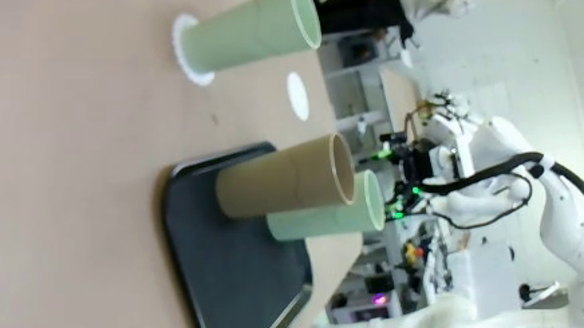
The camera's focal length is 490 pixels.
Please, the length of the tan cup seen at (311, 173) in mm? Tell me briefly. 172 millimeters or so.
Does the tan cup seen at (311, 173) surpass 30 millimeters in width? Yes
